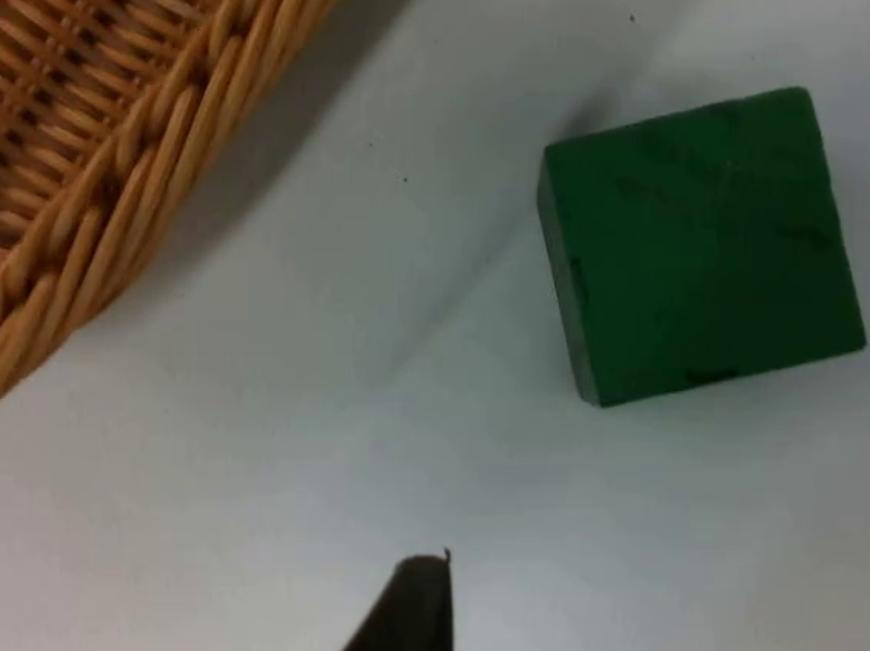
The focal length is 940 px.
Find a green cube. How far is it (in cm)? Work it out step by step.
Pixel: (693, 231)
Opposite edges: (667, 117), (725, 378)
Size in the image = sqrt((725 - 667)**2 + (378 - 117)**2) = 267 px
True size ~ 4.8 cm
Depth = focal length * true size / size in the image = 940 * 4.8 / 267 = 16.9 cm
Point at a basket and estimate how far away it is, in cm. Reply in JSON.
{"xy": [131, 73], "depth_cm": 21.1}
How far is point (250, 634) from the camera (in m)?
0.214
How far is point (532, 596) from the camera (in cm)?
21.4
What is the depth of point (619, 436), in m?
0.216
